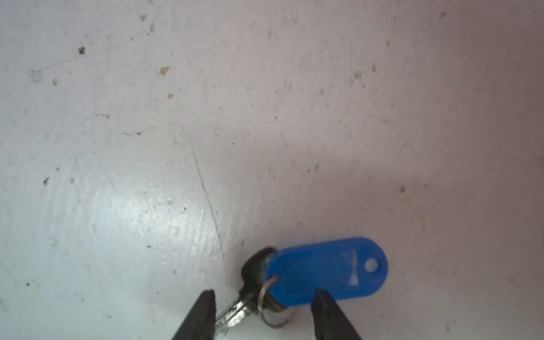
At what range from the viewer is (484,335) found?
0.112 metres

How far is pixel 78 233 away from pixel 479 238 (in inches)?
6.54

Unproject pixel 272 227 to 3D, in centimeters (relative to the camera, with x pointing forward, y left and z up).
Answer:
(10.7, 0.0, -2.2)

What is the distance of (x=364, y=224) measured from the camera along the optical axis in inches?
4.18

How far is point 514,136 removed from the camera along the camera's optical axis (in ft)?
0.326

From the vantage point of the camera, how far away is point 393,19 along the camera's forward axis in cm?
9.4

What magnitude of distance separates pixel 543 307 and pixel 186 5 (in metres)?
0.179

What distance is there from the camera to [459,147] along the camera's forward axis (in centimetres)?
10.1

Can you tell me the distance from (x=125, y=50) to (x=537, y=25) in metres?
0.152

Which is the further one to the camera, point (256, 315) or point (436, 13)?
point (256, 315)

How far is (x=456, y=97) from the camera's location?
9.8 centimetres

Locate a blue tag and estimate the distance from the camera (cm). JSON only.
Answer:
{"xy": [329, 271], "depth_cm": 10.5}

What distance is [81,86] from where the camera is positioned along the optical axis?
0.099 m

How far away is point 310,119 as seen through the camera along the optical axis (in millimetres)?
100

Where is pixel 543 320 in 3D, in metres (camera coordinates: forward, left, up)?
(0.110, -0.108, -0.056)

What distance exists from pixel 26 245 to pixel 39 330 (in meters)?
0.039
